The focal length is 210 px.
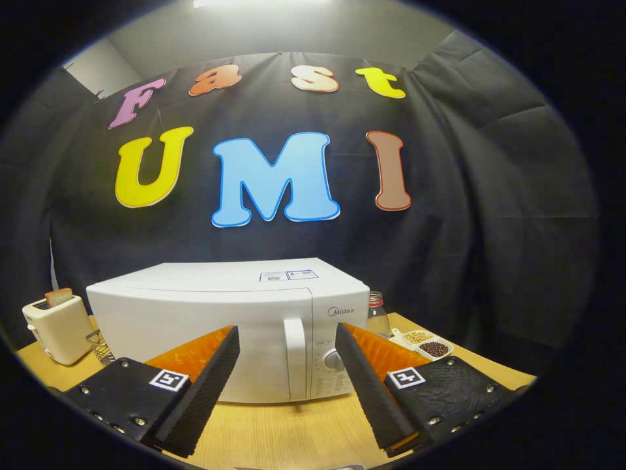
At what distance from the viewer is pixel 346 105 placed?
2.051 ft

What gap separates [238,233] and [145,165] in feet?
1.386

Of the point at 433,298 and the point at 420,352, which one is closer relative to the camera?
the point at 420,352

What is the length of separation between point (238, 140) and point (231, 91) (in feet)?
1.003

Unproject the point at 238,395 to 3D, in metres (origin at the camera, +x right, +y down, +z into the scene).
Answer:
(-0.100, 0.270, 0.211)

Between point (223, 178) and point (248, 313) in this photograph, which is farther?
point (223, 178)

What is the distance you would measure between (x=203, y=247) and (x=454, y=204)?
831 mm

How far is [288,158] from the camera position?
55.9 centimetres

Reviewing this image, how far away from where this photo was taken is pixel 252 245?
0.542m

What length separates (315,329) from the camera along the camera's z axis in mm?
228

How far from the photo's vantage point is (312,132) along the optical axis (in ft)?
1.897

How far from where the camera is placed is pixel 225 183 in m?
0.534

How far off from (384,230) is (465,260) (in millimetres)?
361

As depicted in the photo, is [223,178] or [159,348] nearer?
[159,348]

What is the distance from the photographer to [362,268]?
608 millimetres

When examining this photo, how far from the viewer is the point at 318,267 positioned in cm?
37.0

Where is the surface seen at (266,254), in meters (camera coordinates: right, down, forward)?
(-0.121, 0.059, 0.546)

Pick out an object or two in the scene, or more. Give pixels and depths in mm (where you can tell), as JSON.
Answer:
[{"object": "white divided dish", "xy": [422, 345], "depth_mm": 382}, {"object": "white microwave", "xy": [217, 307], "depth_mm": 208}, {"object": "cream toaster", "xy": [58, 329]}, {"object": "round knob", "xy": [332, 360], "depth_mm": 233}, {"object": "glass jar", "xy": [378, 316]}, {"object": "small wire rack", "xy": [100, 346]}]
